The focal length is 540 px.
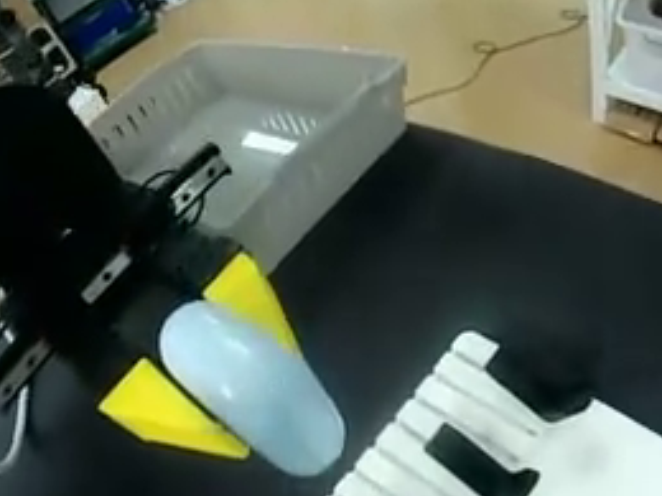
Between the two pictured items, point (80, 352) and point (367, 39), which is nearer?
point (80, 352)

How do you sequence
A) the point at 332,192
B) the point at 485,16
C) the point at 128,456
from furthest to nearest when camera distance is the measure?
the point at 485,16
the point at 332,192
the point at 128,456

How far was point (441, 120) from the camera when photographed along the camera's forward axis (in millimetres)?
1781

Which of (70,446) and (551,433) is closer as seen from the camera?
(551,433)

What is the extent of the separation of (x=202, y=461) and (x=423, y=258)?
0.219 metres

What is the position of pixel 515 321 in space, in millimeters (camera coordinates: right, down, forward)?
(123, 47, 343)

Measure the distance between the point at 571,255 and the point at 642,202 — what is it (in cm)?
8.8

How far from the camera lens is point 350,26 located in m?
2.501

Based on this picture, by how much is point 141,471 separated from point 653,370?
35.7 cm

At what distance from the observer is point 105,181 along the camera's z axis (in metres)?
0.206

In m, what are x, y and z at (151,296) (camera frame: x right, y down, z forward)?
(-0.064, 0.016, 0.186)

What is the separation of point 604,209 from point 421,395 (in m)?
0.212

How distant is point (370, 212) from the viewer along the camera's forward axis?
456 millimetres

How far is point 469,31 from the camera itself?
7.085ft

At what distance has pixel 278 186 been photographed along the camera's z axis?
0.407 meters

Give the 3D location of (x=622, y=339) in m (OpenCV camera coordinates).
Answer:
(0.189, 0.053, 0.309)

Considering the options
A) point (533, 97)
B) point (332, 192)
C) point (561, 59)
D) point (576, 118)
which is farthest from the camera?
point (561, 59)

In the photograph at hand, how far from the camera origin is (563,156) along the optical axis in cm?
151.3

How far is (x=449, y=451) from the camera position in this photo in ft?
0.880

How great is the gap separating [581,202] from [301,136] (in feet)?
0.980

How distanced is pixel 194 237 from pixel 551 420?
218 millimetres

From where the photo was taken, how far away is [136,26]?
3.349 m

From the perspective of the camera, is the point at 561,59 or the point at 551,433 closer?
the point at 551,433
